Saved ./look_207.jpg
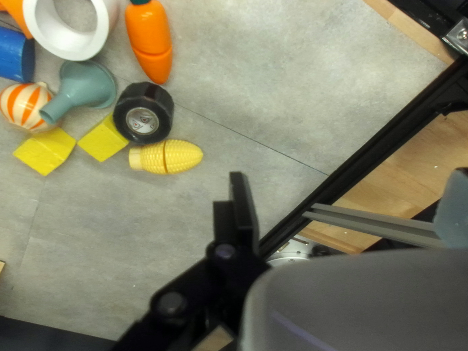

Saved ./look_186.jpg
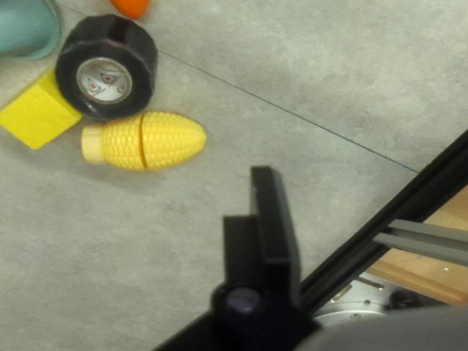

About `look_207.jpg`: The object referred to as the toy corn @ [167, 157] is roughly 79 mm long.
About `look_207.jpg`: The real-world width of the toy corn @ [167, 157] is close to 36 mm.
